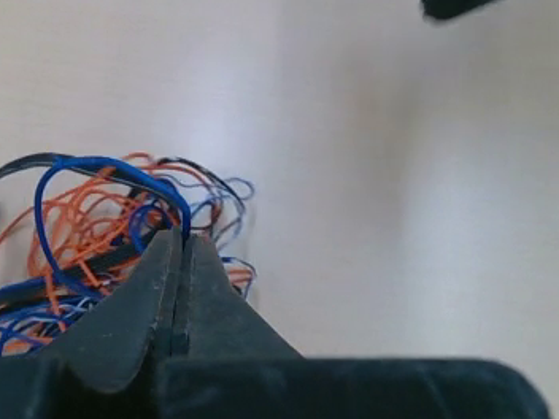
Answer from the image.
Operator: Where along the depth axis is pixel column 154, row 48, counting from the camera?
Robot: 320 mm
Operator: Estimate the camera's range to pixel column 73, row 176.
Robot: 297 mm
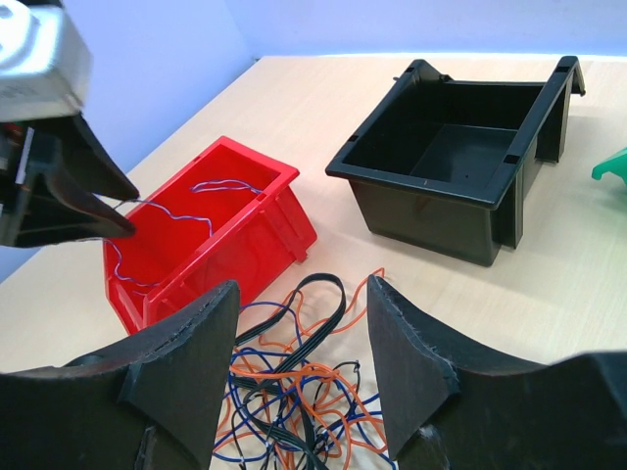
Operator: Where along the depth axis is pixel column 560, row 265, counting from the camera?
Robot: 248 mm
Operator: Estimate the camera's range to pixel column 165, row 377.
Robot: 76 mm
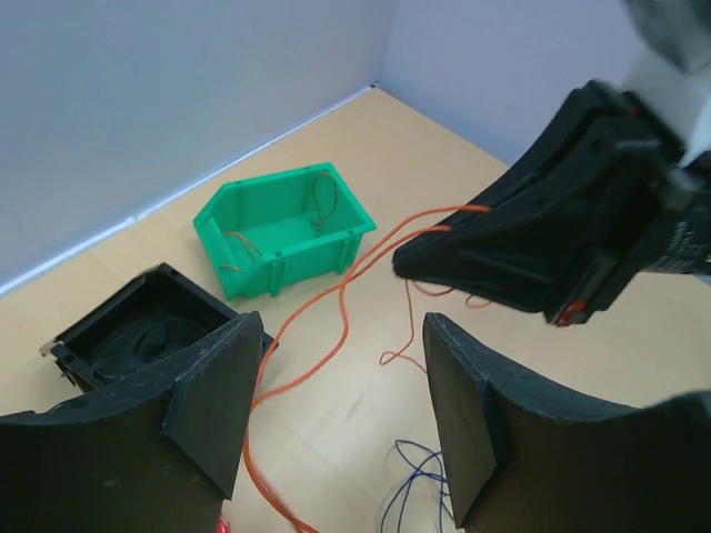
Operator: Where along the depth axis is pixel column 657, row 491, counting from the camera?
Robot: 38 mm
Operator: Estimate the camera's range to pixel column 84, row 262.
Robot: 485 mm
